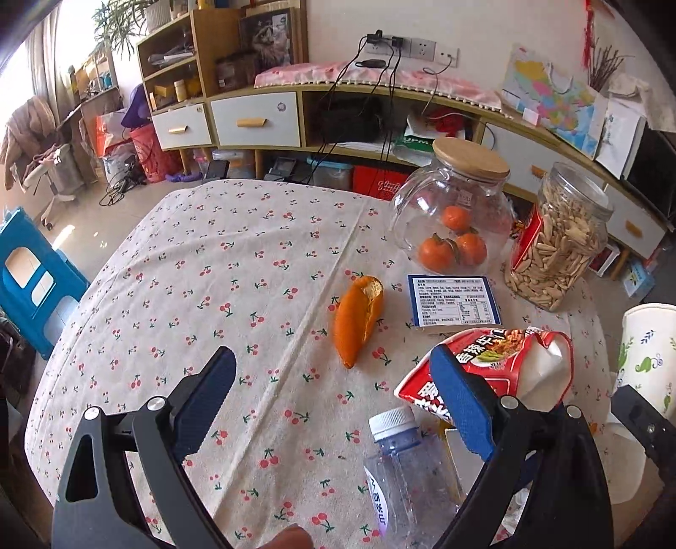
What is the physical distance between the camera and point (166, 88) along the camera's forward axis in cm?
72.4

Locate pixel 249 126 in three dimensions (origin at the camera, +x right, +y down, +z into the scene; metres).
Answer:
(-0.292, -0.538, 0.769)

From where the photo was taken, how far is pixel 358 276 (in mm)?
271

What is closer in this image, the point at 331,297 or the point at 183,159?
the point at 331,297

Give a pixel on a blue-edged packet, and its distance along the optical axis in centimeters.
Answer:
(454, 302), 22.8 centimeters

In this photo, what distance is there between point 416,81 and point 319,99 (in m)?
0.311

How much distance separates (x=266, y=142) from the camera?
0.812m

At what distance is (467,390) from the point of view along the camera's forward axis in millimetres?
77

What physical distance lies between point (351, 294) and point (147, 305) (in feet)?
0.776

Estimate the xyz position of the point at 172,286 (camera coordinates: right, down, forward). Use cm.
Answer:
(-19.1, 0.8, 26.8)

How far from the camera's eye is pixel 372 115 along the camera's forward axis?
706mm

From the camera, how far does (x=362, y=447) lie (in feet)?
0.556

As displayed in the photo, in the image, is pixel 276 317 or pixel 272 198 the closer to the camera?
pixel 276 317

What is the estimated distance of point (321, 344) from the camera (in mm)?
223

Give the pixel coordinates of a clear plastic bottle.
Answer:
(406, 473)

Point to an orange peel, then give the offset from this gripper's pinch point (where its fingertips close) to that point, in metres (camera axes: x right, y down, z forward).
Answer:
[359,321], offset (0.023, 0.001, 0.088)

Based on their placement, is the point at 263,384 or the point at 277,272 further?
the point at 277,272

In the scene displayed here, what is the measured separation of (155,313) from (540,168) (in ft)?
3.095

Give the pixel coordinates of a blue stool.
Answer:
(34, 287)

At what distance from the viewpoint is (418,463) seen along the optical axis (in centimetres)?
12.6

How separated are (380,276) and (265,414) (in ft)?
0.580

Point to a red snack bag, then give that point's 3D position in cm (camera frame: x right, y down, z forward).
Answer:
(499, 368), at (9.3, 4.9, 11.8)
